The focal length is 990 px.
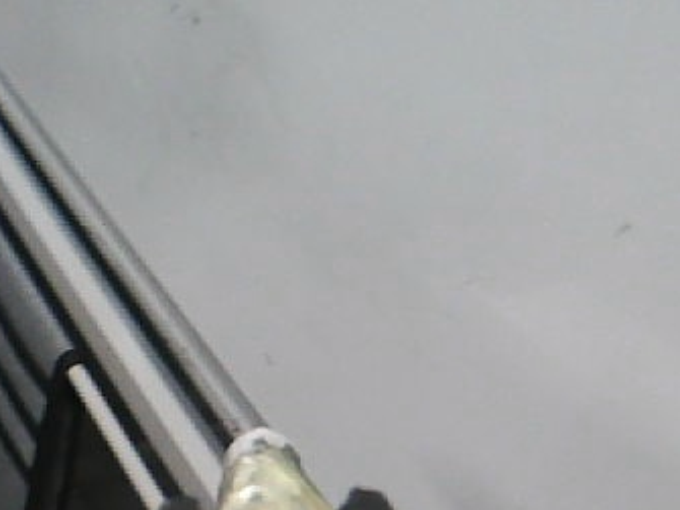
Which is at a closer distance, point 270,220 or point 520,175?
point 520,175

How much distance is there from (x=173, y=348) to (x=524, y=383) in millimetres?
202

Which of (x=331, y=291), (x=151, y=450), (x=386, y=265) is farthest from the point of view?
(x=151, y=450)

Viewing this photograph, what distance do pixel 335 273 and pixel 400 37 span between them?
8.6 centimetres

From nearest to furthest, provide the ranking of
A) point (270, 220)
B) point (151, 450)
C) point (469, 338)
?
point (469, 338) < point (270, 220) < point (151, 450)

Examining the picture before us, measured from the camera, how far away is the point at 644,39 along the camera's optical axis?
0.249m

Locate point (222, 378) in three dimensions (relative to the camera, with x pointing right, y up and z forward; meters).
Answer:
(-0.050, -0.053, 0.417)

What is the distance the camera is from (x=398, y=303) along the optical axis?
32.8cm

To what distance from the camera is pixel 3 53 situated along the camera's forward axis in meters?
0.583

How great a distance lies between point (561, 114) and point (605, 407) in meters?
0.079

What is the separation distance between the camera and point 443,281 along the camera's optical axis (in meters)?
0.311

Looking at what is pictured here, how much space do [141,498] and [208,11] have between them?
25.0 centimetres

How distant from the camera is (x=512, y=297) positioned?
291 millimetres

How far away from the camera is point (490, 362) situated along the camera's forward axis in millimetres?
300

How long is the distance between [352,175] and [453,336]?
68mm

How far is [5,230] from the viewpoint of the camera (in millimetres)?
629

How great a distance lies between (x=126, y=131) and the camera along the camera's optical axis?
0.469m

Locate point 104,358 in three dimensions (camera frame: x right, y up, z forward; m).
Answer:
(-0.121, -0.053, 0.503)

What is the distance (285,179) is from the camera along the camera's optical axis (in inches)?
14.59

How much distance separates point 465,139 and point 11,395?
42.5 cm

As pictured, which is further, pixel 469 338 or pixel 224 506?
pixel 469 338

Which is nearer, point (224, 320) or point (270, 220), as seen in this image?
point (270, 220)

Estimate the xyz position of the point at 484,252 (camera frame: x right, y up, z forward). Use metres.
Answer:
(0.042, 0.000, 0.297)
